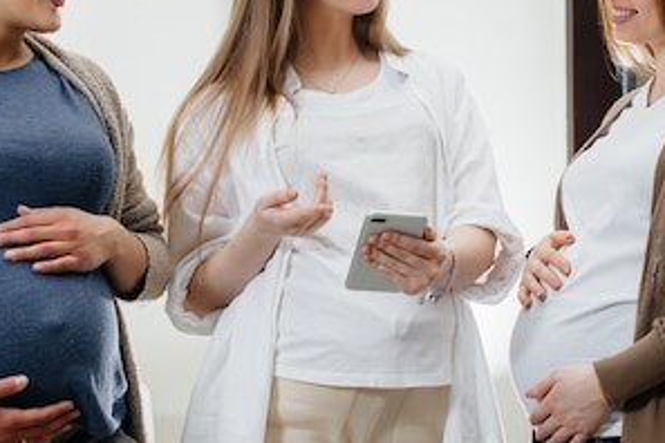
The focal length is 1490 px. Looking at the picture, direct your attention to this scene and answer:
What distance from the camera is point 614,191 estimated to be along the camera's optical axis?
1943 millimetres

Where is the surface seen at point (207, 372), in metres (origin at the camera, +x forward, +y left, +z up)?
(1.94, 0.16, -0.19)

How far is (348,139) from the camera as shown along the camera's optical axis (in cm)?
195

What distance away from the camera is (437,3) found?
403cm

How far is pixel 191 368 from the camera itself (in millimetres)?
3871

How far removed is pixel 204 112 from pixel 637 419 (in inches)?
27.5

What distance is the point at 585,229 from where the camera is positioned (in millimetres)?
1999

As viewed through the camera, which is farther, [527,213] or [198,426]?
[527,213]

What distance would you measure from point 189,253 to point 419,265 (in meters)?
0.35

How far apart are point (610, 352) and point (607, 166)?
0.25 meters

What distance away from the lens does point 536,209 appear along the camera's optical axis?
410 centimetres

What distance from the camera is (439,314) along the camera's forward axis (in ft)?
6.36

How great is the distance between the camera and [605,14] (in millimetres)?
2031

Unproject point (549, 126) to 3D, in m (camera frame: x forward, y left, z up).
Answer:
(4.11, -0.60, 0.26)

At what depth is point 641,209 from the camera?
191cm

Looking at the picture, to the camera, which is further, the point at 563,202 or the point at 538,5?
the point at 538,5

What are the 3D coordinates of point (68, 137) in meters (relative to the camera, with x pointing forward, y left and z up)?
(1.82, 0.32, 0.10)

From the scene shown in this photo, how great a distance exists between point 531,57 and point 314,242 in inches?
90.3

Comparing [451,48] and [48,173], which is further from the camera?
[451,48]

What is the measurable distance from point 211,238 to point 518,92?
220cm

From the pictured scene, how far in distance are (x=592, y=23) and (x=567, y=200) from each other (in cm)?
215
